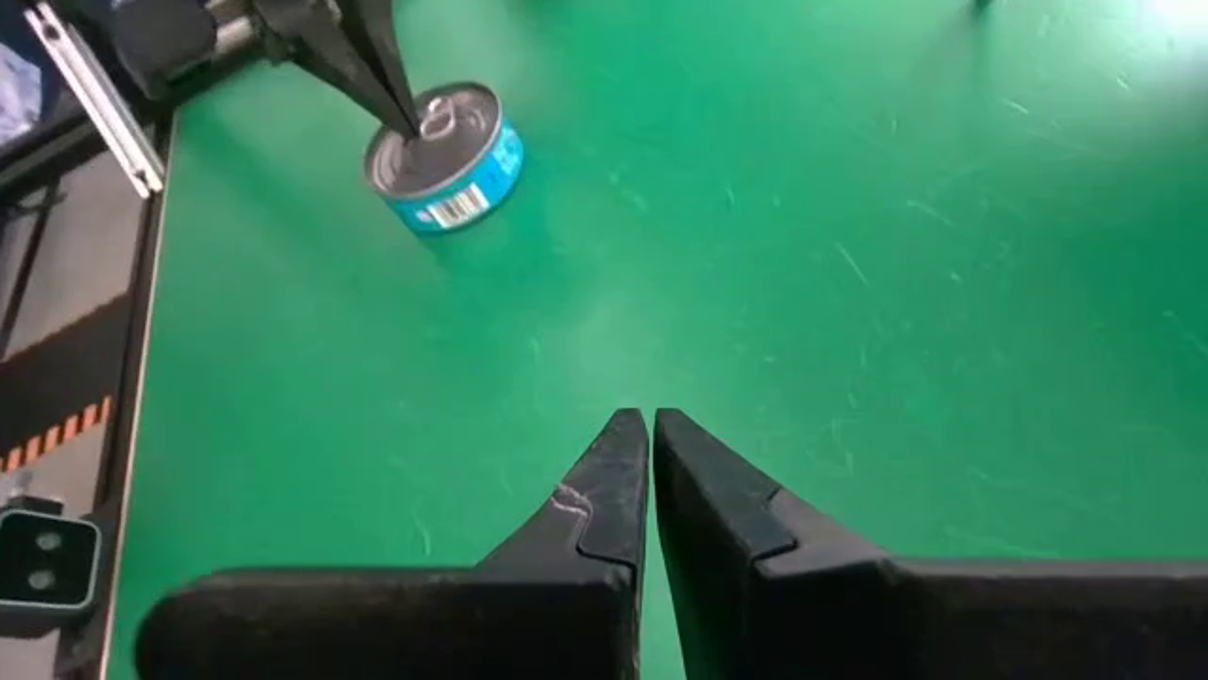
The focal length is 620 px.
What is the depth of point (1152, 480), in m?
0.182
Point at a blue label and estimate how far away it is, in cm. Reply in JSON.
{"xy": [435, 214], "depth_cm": 32.7}
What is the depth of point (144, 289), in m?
0.412
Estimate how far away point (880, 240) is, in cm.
25.1
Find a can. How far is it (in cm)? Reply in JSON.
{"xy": [442, 176], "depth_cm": 31.8}
